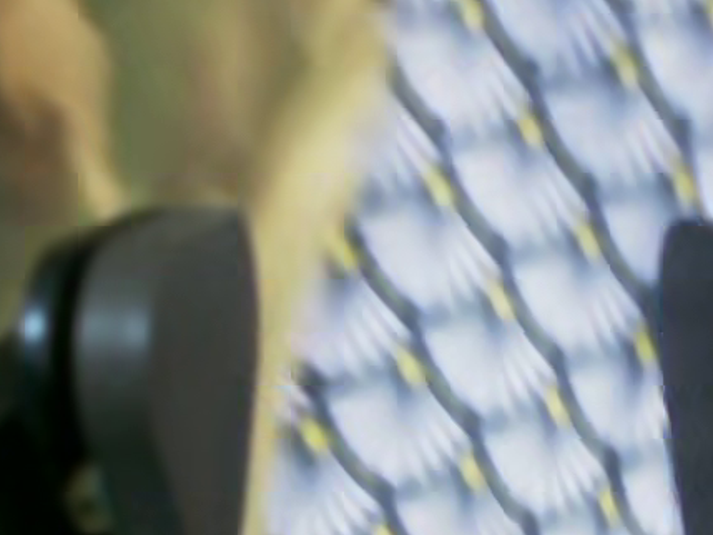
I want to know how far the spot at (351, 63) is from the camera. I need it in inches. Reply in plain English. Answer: 7.6 in, roughly.
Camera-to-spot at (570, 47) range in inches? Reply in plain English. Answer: 8.3 in or so.
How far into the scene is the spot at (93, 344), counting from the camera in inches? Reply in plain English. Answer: 3.1 in, roughly.
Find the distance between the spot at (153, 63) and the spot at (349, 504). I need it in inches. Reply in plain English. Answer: Best guess: 3.9 in.
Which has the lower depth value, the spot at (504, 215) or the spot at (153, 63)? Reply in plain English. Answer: The spot at (153, 63) is in front.
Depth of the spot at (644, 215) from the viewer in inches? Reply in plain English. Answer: Close to 8.6 in.
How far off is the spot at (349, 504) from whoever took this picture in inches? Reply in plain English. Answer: Maybe 7.9 in.
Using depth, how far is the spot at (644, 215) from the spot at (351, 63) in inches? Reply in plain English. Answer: I'd say 3.2 in.
